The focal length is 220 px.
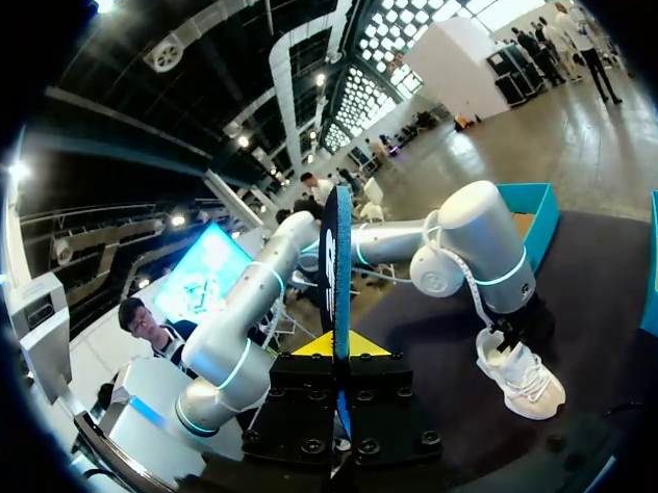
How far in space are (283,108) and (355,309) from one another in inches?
233.31

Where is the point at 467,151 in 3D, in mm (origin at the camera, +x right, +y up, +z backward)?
(2755, 1951, -3464)

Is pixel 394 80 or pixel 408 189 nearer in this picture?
pixel 408 189

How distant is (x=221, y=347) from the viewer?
31.1 cm

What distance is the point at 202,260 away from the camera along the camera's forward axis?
1743 mm

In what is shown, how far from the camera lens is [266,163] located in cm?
731.4

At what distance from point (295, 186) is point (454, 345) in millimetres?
7590

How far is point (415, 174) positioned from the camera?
4.873 metres

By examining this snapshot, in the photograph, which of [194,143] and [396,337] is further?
[194,143]

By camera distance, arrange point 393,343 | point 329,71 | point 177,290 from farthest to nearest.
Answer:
point 329,71
point 177,290
point 393,343

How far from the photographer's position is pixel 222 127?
196.98 inches

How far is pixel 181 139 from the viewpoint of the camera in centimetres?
411.4

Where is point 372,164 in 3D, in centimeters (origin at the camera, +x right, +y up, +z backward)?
(149.5, 289.8, -727.5)

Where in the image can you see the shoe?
(521, 375)

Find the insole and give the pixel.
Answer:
[337,257]

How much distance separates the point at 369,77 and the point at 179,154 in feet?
21.060

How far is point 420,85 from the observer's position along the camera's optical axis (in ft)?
17.037

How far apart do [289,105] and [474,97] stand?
5208 mm

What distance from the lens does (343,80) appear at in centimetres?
622.2
